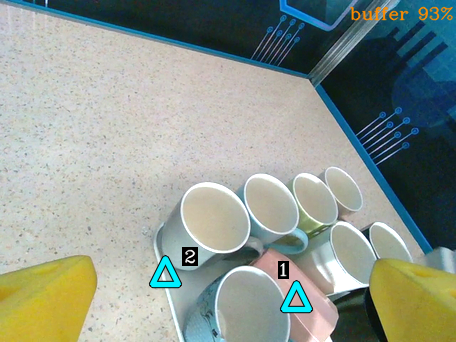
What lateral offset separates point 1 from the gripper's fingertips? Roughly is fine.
From here, 73mm right.
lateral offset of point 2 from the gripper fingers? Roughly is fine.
Just about 79mm left.
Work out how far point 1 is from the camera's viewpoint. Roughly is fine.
Roughly 311mm from the viewpoint.
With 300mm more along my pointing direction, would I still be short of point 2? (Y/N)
N
